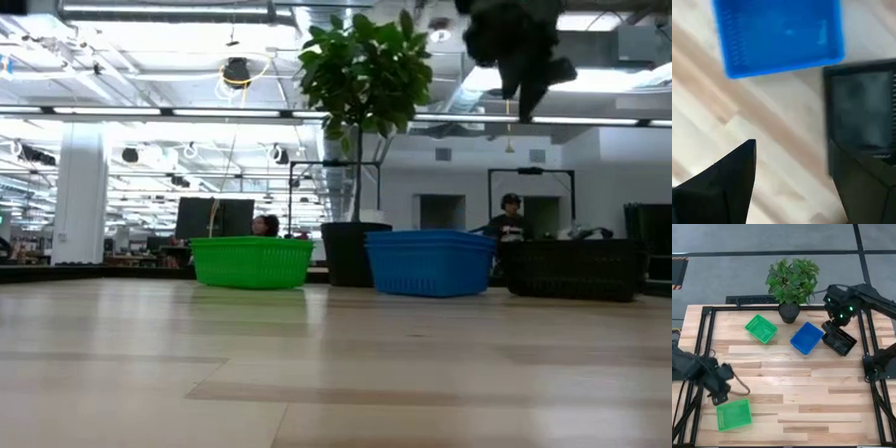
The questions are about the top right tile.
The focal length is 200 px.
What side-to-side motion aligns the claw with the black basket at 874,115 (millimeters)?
134 mm to the right
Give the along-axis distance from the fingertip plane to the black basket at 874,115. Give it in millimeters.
174 mm
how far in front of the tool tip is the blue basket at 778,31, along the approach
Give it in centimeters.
24.1 cm
